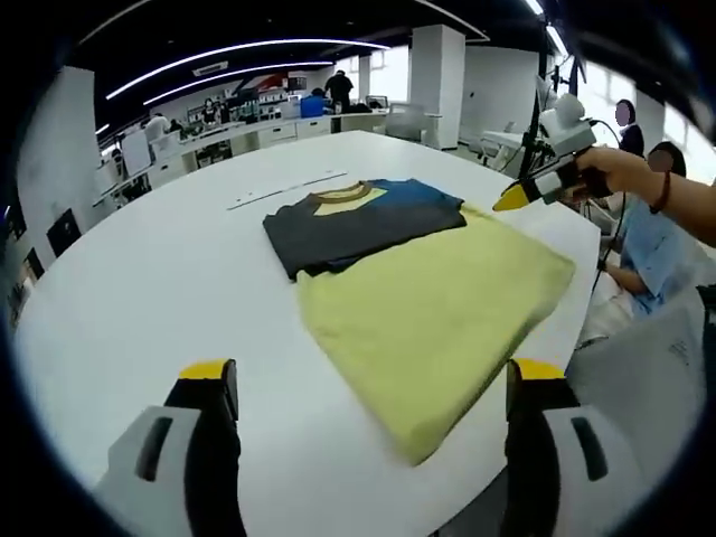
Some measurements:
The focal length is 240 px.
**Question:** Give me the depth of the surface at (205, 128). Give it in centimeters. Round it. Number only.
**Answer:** 358

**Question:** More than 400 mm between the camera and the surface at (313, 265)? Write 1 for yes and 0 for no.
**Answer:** 0

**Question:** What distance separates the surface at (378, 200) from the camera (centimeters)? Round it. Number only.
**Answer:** 42

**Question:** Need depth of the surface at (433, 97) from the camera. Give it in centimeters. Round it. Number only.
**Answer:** 346

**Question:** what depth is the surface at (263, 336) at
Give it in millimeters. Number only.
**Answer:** 210

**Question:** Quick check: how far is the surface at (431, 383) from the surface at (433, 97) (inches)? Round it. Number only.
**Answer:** 185

